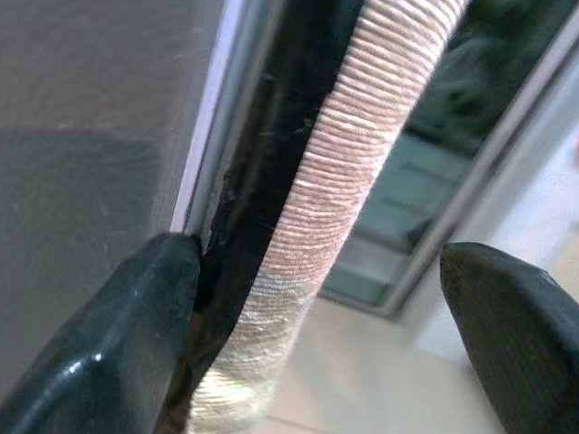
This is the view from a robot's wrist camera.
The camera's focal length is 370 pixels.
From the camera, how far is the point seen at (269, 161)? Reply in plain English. Roughly 0.078 meters.
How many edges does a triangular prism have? Nine edges
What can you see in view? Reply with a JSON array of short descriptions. ["two dark gripper fingers", "long pale ribbed strip", "glossy black strip", "dark grey surface", "blurred pale floor"]
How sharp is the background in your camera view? The background is blurry and out of focus.
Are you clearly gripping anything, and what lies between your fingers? Not clearly gripping; a pale ribbed strip lies between them
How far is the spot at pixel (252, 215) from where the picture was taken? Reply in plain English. 0.084 meters from the camera.
